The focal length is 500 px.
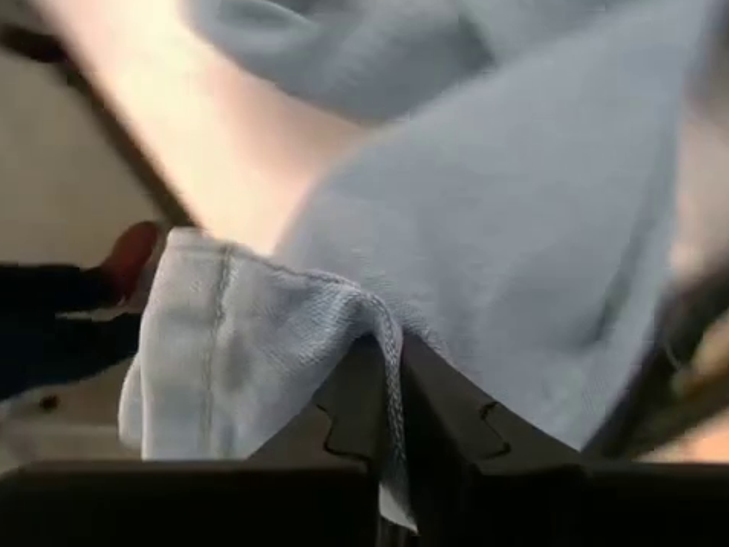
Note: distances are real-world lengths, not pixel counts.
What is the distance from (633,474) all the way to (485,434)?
0.030m

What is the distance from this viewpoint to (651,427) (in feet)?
1.055

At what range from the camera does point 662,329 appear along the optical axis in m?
0.313

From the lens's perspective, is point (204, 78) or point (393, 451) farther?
point (204, 78)

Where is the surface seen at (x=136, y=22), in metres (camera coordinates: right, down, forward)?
(-0.168, -0.185, 0.353)

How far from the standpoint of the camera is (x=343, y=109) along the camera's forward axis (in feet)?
1.079

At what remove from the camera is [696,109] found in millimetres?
303

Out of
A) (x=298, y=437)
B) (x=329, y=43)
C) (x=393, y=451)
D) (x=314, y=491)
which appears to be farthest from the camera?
(x=329, y=43)

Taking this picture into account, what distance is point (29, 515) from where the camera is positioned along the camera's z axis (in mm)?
34

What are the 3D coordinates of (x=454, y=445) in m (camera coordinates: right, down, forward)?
(0.011, 0.022, 0.064)

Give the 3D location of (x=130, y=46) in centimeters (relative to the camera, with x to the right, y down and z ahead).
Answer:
(-17.4, -16.9, 35.6)

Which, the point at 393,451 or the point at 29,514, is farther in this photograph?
the point at 393,451

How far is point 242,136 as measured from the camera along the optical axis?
1.156 feet

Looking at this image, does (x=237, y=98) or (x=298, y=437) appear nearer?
(x=298, y=437)

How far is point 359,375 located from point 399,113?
0.269 m

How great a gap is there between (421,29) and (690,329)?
0.248m

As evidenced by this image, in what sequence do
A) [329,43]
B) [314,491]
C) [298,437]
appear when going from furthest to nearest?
[329,43] → [298,437] → [314,491]

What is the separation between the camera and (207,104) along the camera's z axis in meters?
0.354

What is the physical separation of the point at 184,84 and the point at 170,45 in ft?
0.099

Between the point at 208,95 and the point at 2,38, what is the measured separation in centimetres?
14.6

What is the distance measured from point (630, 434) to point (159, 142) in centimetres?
38.4

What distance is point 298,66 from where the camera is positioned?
31.9cm

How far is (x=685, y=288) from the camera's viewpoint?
31.2 cm
